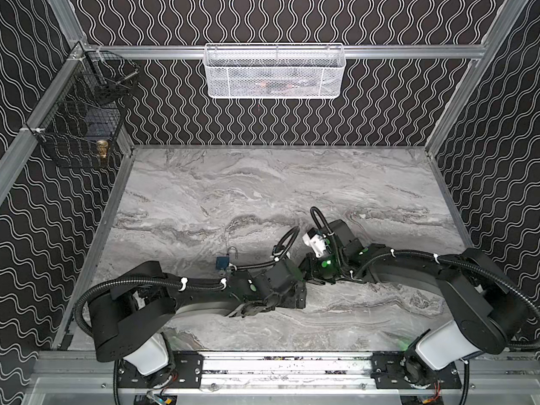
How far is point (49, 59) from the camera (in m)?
0.819
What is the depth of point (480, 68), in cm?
96.4
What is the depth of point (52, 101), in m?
0.780
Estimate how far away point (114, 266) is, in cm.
92.7
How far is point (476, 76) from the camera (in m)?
0.988
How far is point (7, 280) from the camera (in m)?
0.685
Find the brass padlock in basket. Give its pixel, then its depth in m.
(102, 144), 0.826 m
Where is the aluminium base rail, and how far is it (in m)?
(220, 374), 0.768 m
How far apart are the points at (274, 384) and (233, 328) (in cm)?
16.1
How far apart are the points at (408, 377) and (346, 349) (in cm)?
14.4
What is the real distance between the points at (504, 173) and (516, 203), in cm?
8.8
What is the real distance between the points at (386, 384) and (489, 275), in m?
0.456
